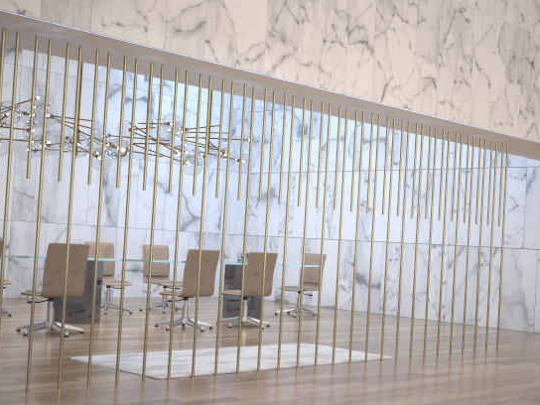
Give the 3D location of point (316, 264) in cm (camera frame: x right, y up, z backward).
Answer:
(70, -94, -1333)

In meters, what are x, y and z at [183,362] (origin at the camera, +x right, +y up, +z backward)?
(-0.76, -1.41, -7.79)

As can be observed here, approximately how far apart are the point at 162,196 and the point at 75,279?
6.83m

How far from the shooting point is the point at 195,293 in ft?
35.4

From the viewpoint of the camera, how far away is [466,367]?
855 centimetres

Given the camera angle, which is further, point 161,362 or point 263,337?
point 263,337

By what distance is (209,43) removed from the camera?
6.88 meters

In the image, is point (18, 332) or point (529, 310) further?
point (529, 310)

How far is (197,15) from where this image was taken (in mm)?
6795

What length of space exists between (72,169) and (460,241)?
350 inches

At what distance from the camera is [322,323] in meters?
12.8

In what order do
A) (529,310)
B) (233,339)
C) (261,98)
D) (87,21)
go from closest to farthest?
(87,21)
(261,98)
(233,339)
(529,310)

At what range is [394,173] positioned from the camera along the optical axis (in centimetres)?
1511

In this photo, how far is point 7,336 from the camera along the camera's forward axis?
9.31 m

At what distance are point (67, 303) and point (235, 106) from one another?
25.0 feet

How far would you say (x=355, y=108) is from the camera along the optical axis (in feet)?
28.7

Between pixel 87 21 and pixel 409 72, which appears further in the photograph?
pixel 409 72

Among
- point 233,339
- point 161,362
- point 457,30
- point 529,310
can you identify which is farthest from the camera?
point 529,310

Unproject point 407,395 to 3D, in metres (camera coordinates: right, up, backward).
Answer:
(1.06, -1.49, -6.73)

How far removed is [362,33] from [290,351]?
3.25 m

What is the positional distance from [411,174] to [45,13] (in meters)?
9.76

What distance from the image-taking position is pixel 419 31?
28.6 ft

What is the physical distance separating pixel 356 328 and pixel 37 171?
6.05 meters
